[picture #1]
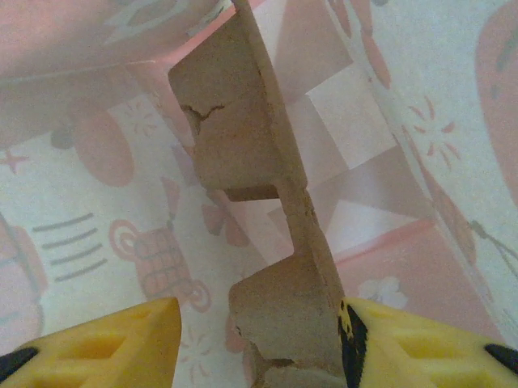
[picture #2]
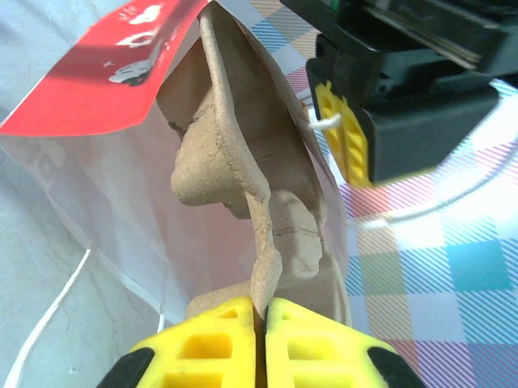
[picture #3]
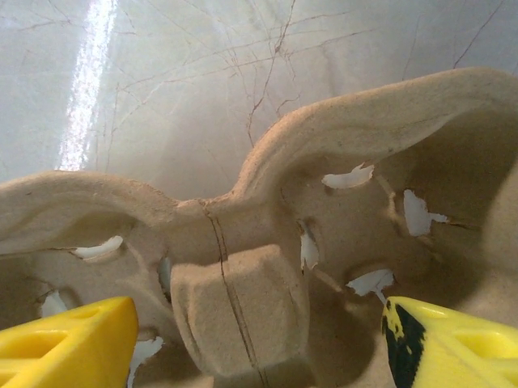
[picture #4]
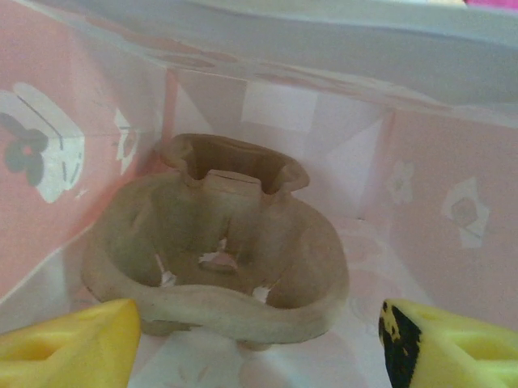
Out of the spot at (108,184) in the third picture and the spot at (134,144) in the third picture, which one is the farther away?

The spot at (134,144) in the third picture

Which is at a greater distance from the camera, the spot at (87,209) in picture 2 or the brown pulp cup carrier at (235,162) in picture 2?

The spot at (87,209) in picture 2

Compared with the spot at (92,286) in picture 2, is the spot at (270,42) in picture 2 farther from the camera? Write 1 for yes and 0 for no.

1

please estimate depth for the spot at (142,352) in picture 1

6.5 centimeters

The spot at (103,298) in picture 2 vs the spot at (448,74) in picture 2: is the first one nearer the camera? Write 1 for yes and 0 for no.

0

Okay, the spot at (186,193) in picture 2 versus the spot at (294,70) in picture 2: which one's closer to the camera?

The spot at (186,193) in picture 2

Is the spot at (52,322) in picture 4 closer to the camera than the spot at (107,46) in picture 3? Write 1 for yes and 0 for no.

1

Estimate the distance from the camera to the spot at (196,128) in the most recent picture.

31.6 centimeters

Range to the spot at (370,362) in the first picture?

6.9 centimeters

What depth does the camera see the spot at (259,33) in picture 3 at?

11.8 centimeters

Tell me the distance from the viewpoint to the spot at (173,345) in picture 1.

8.6 centimeters

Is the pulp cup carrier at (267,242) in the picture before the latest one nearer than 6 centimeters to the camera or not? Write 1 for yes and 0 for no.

0

